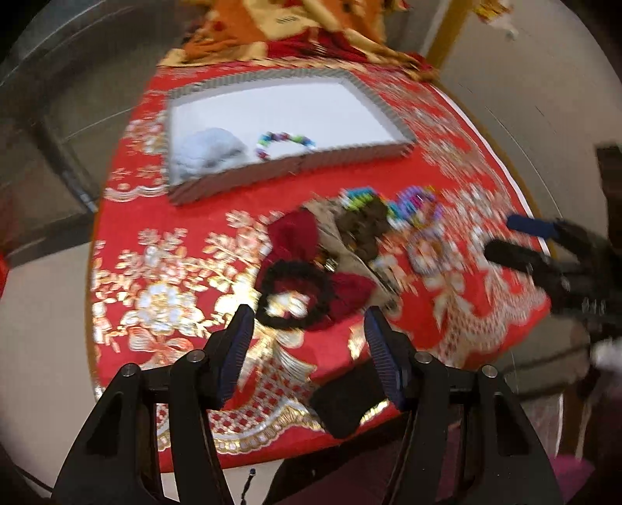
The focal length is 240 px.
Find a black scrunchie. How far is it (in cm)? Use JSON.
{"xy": [283, 269], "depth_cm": 19.5}
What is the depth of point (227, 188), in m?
0.241
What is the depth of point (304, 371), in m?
0.189
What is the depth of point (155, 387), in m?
0.061
